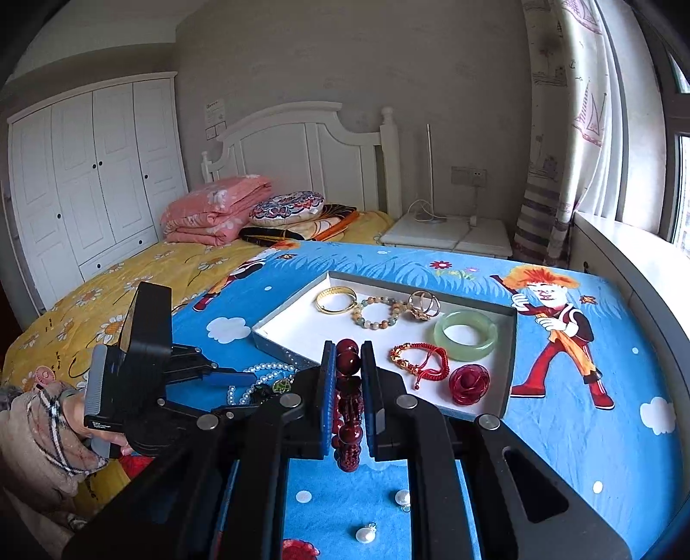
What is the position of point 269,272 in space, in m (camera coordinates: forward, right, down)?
(0.523, -0.158, -0.026)

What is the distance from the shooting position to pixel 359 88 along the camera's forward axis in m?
1.096

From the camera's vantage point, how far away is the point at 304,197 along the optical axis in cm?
119.3

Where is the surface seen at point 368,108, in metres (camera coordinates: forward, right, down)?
(1.137, 0.110, -0.900)

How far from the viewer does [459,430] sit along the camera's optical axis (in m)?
0.070

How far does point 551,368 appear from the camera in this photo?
0.749ft

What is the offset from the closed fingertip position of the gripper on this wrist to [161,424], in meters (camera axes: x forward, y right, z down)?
(0.007, -0.133, 0.063)

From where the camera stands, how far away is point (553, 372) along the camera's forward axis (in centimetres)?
22.2

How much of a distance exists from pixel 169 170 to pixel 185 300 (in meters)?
1.791

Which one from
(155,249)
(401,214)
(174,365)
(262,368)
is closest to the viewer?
(174,365)

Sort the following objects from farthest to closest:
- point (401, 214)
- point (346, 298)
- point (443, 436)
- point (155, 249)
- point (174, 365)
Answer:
point (155, 249) → point (401, 214) → point (346, 298) → point (174, 365) → point (443, 436)

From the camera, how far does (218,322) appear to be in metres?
0.389

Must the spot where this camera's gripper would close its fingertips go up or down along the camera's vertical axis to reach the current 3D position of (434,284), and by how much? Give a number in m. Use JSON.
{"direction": "up", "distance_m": 0.037}

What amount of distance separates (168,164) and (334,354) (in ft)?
8.387

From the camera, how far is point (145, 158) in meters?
1.565

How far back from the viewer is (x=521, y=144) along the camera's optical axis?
0.902 m

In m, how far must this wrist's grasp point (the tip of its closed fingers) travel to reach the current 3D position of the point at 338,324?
0.224

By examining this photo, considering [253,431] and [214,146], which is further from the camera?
[214,146]

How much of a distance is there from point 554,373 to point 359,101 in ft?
4.599

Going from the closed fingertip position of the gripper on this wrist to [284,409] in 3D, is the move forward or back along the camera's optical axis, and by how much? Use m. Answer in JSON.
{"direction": "back", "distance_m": 0.055}

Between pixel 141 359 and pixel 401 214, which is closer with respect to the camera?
pixel 141 359

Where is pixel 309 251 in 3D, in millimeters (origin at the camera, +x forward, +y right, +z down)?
(590, -84, -75)

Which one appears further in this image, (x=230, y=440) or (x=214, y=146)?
(x=214, y=146)

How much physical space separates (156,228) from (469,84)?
247.9cm

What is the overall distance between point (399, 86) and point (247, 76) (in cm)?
107.0

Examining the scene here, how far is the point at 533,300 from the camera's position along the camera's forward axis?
0.341m

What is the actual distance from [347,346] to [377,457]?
58 millimetres
